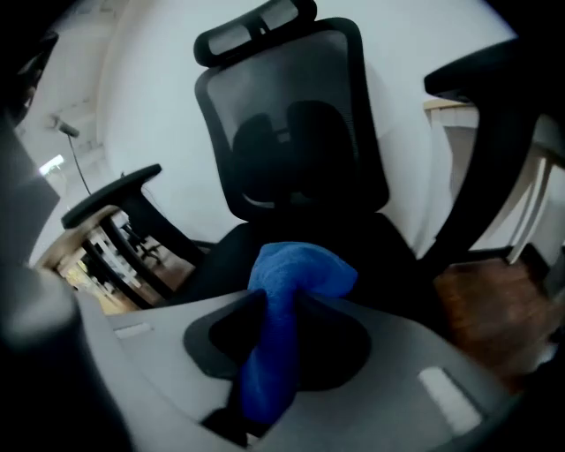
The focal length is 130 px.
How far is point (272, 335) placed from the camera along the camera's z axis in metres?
0.087

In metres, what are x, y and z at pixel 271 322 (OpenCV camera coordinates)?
(-0.009, 0.076, 0.090)

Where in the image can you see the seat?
[372,237]

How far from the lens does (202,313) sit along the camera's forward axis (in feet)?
0.177

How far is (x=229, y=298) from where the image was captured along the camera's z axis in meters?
0.074

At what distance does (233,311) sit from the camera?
0.207ft

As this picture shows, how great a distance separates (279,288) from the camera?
0.096 meters

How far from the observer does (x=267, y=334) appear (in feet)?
0.288

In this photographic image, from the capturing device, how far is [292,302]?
0.310ft

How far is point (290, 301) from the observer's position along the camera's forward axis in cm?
9.4

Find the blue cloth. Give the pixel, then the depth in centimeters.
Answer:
(283, 290), 9.5 centimeters
